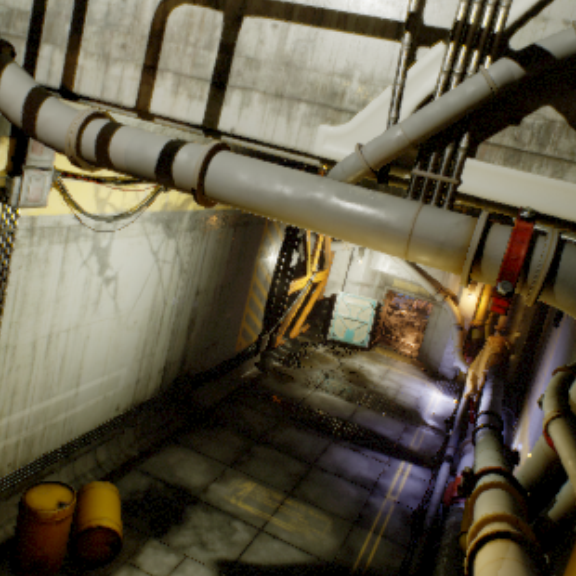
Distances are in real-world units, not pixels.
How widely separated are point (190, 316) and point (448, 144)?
10265 millimetres

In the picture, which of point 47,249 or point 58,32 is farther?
point 47,249

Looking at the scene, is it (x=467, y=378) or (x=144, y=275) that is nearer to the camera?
(x=144, y=275)

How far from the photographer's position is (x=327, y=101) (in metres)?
5.52

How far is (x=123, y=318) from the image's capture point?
465 inches

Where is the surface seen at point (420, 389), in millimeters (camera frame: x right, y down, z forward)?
(4736, 3535, 21313)

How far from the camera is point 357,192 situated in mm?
5066

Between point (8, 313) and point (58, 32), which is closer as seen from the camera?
point (58, 32)

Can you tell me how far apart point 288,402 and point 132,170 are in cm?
1278

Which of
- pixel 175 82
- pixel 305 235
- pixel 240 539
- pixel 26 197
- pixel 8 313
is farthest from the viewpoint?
pixel 305 235

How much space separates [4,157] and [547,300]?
695cm

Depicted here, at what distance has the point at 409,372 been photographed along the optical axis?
22745mm

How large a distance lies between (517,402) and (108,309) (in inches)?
495

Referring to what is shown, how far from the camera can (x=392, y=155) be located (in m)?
5.04

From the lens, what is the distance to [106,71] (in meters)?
6.39

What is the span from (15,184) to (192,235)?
17.7 ft

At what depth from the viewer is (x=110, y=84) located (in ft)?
21.0

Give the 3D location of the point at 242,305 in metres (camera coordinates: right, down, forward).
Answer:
(-1.29, 0.46, 17.17)

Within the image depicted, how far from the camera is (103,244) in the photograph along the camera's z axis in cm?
1047

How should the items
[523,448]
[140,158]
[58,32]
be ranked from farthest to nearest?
[523,448], [58,32], [140,158]

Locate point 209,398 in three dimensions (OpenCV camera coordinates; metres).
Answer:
(-2.14, 2.96, 16.52)

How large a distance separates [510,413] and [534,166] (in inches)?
516

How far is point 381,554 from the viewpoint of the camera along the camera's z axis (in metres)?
12.0
